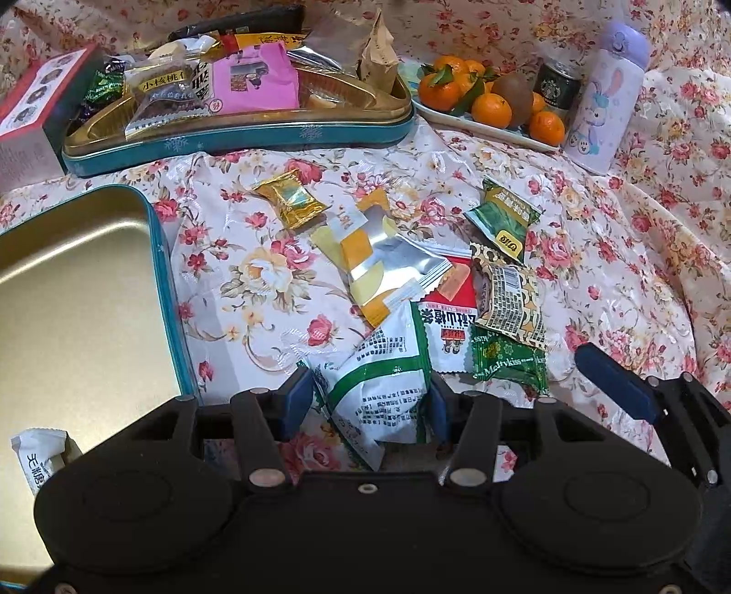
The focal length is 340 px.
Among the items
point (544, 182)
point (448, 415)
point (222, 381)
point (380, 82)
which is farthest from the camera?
point (544, 182)

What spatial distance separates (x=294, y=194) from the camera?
7.89 inches

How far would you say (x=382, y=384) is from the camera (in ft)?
0.453

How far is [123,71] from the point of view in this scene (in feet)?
0.618

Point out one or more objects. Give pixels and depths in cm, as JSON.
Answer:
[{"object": "white-and-green packet", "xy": [383, 379], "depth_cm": 13.9}, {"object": "teal tin", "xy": [237, 137], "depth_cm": 21.3}]

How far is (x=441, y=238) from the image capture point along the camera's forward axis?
22.6 cm

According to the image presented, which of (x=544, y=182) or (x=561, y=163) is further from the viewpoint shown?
(x=561, y=163)

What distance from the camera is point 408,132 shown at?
262mm

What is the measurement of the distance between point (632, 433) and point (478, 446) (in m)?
0.217

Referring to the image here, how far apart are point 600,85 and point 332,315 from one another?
14.97 inches

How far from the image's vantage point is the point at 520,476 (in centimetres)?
5.6

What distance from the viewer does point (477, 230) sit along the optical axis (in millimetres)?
239

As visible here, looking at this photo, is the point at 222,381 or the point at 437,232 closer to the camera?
the point at 222,381

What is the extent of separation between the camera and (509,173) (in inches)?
10.90

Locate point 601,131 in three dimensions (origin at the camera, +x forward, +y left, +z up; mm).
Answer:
(289, -265, 190)

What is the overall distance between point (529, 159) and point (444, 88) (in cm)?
11.1

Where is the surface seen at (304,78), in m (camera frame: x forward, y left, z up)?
(0.237, 0.054, 0.182)

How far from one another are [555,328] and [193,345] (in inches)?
8.88
